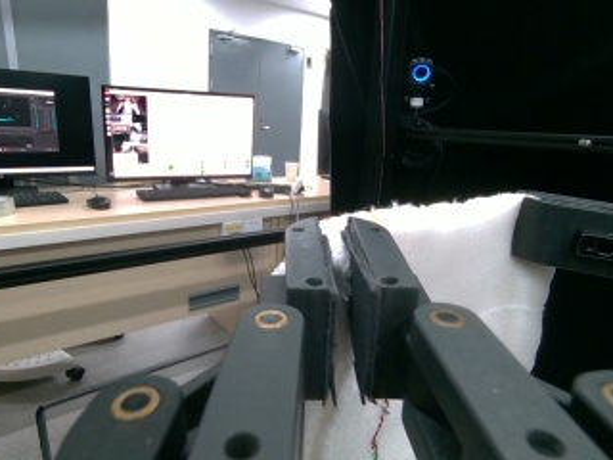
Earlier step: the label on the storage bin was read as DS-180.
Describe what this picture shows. A dark gripper is in front of a white cloth, with a desk holding computer monitors and keyboards on the left and a black backdrop on the right.
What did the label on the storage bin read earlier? DS-180
Estimate, in the real 3D scene, the distance from the towel seen at <460, 259> to pixel <238, 165>. about 5.8 feet
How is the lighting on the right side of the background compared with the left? Much darker
Is it pixel <158, 160> or the towel seen at <460, 259> that's farther from the camera? pixel <158, 160>
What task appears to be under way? A gripper seems to be handling a white cloth.
